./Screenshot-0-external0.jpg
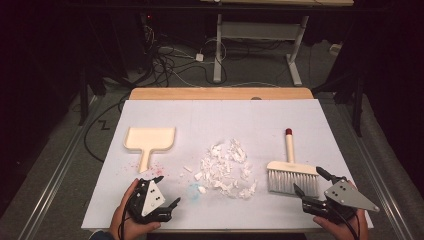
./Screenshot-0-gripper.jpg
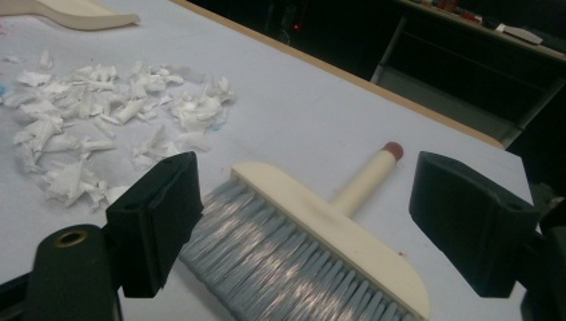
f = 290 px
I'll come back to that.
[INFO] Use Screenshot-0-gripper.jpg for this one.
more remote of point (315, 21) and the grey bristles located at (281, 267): point (315, 21)
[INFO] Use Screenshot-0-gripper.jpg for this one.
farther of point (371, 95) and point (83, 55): point (371, 95)
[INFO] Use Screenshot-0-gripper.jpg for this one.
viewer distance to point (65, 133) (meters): 0.231
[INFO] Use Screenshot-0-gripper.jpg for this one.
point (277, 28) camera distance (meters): 1.861
